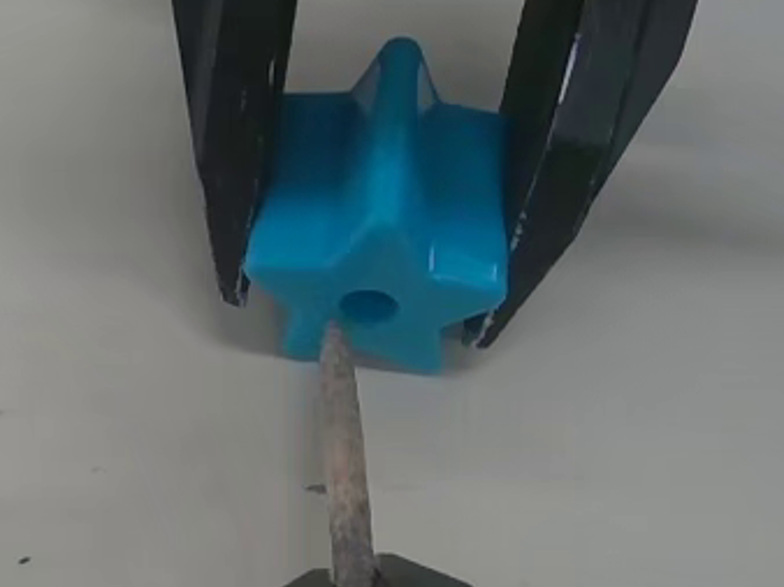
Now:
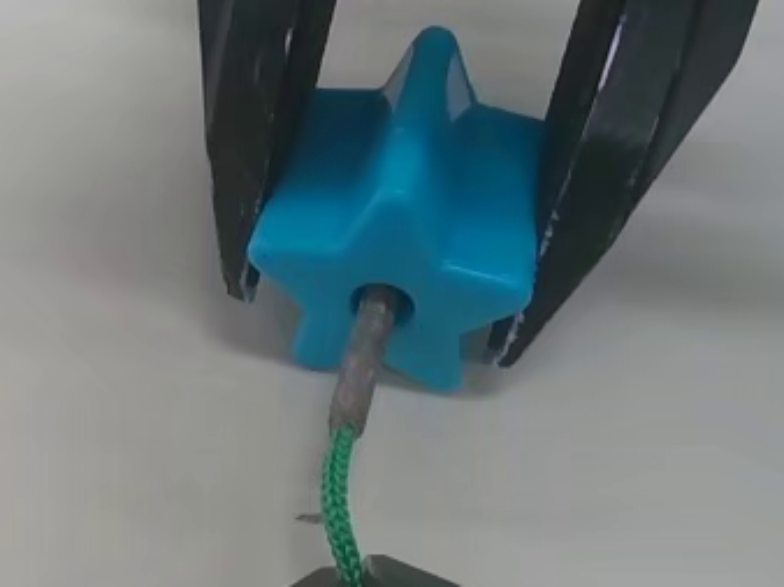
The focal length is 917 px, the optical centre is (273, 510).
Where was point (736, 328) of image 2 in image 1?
[703, 282]
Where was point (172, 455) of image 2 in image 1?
[188, 429]
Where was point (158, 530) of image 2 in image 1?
[179, 498]
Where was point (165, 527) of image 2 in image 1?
[185, 495]
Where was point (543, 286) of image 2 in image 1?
[516, 277]
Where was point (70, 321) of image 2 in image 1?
[90, 305]
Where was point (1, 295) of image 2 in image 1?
[25, 283]
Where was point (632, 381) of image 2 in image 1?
[604, 338]
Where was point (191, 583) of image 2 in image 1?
[210, 545]
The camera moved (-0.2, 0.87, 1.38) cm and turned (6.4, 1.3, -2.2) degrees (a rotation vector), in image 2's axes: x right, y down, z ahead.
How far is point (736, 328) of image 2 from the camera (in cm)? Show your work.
Match in image 1: (703, 282)
Lens distortion: small
Without the rotation = (703, 282) rotated by (-6.4, -1.3, 2.2) degrees = (676, 406)
Parallax in y = 406 − 328 = 78 px
Pixels from centre = 406 − 510 = -104 px
Depth = (focal length × move down − pixels from centre × move ahead) ÷ parallax = (917 × 0.87 − (-104) × 1.38) ÷ 78 = (797.79 − (-143.52)) ÷ 78 = 941.31 ÷ 78 = 12.1 cm
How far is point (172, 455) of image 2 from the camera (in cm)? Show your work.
Match in image 1: (188, 429)
Lens distortion: small
Without the rotation = (188, 429) rotated by (-6.4, -1.3, 2.2) degrees = (169, 528)
Parallax in y = 528 − 455 = 73 px
Pixels from centre = 528 − 510 = 18 px
Depth = (focal length × move down − pixels from centre × move ahead) ÷ parallax = (917 × 0.87 − 18 × 1.38) ÷ 73 = (797.79 − 24.84) ÷ 73 = 772.95 ÷ 73 = 10.6 cm
